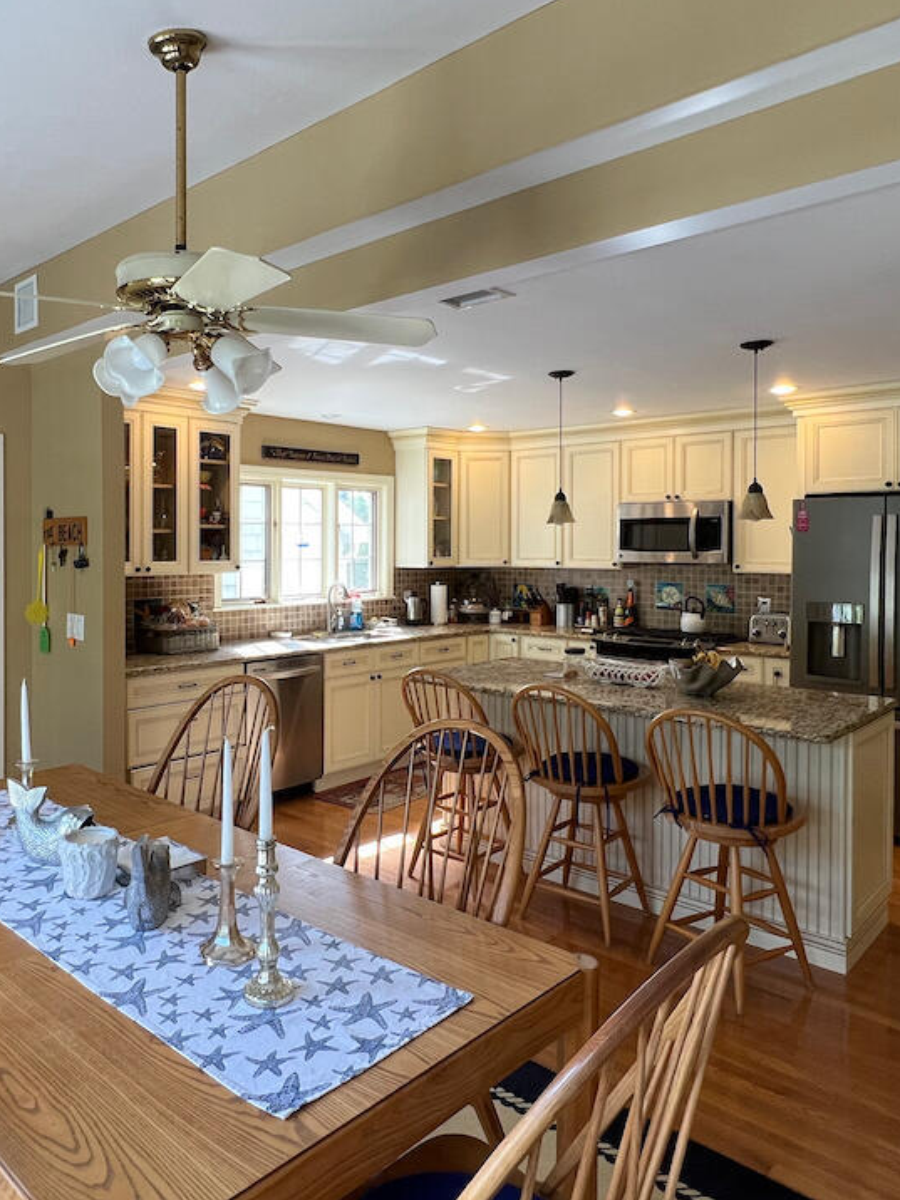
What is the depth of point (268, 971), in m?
1.375
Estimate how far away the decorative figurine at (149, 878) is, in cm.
171.0
